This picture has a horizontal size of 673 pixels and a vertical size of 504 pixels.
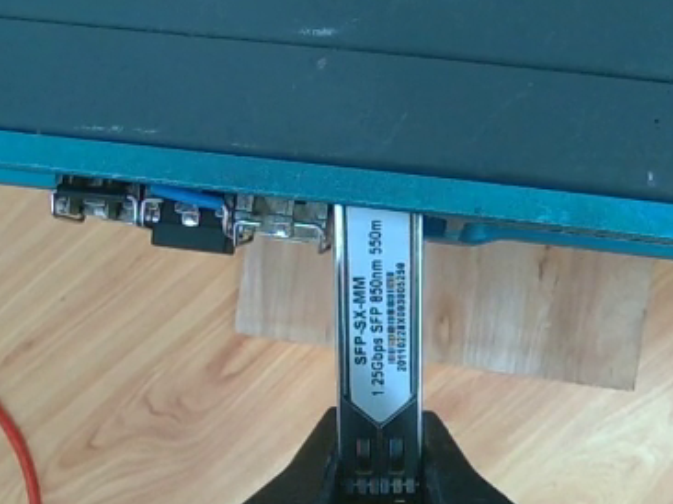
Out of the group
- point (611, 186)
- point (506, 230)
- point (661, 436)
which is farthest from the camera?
point (661, 436)

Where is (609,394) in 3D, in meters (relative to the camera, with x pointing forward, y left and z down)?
(0.385, -0.153, 0.079)

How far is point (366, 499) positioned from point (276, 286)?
11.20 inches

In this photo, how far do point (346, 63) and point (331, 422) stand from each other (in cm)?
6.3

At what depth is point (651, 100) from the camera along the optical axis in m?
0.094

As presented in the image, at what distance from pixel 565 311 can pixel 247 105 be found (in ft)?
1.042

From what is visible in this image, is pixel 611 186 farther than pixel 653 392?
No

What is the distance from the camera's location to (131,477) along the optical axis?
406 mm

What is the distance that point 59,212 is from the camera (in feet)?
0.374

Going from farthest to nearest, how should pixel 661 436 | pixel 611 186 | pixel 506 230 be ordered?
pixel 661 436 > pixel 506 230 > pixel 611 186

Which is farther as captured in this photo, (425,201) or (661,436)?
(661,436)

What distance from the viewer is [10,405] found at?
0.418m

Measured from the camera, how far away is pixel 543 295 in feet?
1.261

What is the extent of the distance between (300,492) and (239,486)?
326mm

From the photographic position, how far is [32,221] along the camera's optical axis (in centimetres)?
42.8

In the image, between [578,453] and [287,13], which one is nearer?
[287,13]

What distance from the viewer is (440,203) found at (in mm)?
97

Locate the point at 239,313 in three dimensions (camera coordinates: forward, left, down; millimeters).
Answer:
(400, 53, 35)

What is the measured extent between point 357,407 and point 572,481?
0.312 m

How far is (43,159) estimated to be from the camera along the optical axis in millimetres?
104

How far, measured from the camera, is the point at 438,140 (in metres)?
0.097

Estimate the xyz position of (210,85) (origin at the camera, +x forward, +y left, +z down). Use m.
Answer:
(0.101, 0.017, -0.022)
